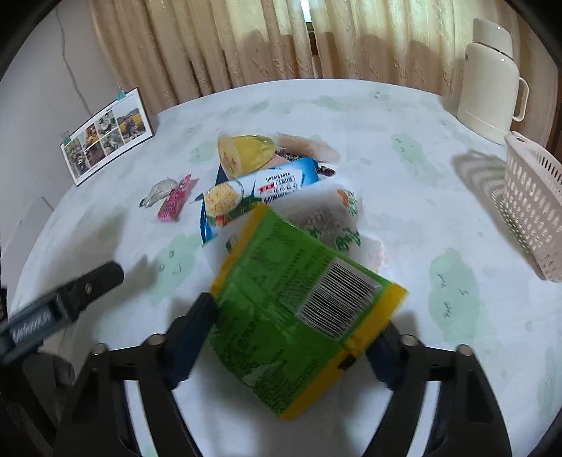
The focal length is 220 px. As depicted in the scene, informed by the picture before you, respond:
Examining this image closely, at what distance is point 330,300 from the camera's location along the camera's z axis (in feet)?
0.268

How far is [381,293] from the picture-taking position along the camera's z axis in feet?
0.244

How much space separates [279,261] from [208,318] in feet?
0.149

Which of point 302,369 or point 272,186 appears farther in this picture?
point 272,186

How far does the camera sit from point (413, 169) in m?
0.189

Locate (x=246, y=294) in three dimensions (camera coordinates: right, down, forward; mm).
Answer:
(-17, 28, 101)

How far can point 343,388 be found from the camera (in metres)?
0.093

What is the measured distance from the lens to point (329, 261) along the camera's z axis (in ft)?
0.283

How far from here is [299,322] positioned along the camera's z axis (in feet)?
0.280

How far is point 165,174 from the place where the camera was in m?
0.264

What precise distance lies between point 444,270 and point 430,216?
0.052 m

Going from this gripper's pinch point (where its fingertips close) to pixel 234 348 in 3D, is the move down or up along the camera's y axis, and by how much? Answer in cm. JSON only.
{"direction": "down", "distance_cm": 2.1}

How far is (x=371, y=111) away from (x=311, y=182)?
25.4 cm

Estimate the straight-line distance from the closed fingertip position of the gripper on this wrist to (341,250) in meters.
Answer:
0.046

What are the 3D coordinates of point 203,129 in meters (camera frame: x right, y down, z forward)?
(-0.144, -0.198, 0.341)

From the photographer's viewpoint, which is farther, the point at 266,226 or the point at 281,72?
the point at 281,72

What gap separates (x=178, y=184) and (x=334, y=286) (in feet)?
0.742

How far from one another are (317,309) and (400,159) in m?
0.201

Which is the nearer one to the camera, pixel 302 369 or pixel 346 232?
pixel 302 369

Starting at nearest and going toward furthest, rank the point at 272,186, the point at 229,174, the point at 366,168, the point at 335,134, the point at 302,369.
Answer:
1. the point at 302,369
2. the point at 272,186
3. the point at 229,174
4. the point at 366,168
5. the point at 335,134

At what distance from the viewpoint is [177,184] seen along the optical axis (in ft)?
0.776

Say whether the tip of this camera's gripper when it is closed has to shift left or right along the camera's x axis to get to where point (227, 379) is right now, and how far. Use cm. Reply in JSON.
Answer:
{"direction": "left", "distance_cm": 3.3}

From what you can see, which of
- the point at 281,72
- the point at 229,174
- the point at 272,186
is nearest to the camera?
the point at 272,186

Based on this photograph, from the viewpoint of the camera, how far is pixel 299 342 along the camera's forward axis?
0.273 feet

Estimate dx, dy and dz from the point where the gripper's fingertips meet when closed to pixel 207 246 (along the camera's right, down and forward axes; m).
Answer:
(-0.051, -0.030, 0.010)

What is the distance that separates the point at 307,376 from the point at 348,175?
0.174m

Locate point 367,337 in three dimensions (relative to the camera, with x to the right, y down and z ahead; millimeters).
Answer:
(33, 38, 72)
